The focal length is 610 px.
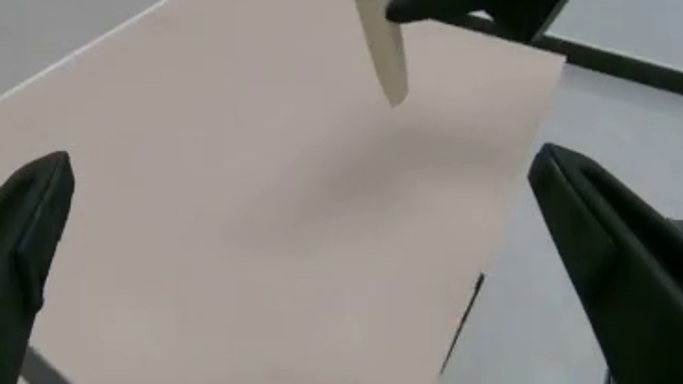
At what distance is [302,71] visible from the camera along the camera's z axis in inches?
34.39

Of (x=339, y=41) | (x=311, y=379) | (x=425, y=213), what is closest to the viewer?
(x=311, y=379)

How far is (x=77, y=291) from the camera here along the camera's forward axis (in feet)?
1.699

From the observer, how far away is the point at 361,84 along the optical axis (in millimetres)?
865

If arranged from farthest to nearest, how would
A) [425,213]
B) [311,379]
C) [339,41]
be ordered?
[339,41] → [425,213] → [311,379]

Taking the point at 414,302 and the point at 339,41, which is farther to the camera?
the point at 339,41

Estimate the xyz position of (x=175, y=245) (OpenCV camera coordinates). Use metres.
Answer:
(-0.162, 0.052, 0.580)

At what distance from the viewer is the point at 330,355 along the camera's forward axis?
513mm

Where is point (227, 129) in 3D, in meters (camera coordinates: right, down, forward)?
(-0.140, -0.077, 0.738)

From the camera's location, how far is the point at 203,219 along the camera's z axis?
61.3 centimetres

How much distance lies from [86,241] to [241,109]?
0.289 m

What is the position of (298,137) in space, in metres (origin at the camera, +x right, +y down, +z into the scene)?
(-0.054, -0.067, 0.748)

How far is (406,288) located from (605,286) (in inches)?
18.87

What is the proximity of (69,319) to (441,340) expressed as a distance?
32.3cm

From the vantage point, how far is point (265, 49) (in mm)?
910

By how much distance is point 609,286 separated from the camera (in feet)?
0.358

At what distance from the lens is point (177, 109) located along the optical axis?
760 millimetres

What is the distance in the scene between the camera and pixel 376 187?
0.692 meters

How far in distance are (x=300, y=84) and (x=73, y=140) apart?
31.6 cm

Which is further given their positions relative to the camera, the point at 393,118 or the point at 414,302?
the point at 393,118

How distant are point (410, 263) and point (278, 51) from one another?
441 millimetres

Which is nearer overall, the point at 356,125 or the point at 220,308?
the point at 220,308

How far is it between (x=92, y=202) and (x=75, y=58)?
314 millimetres
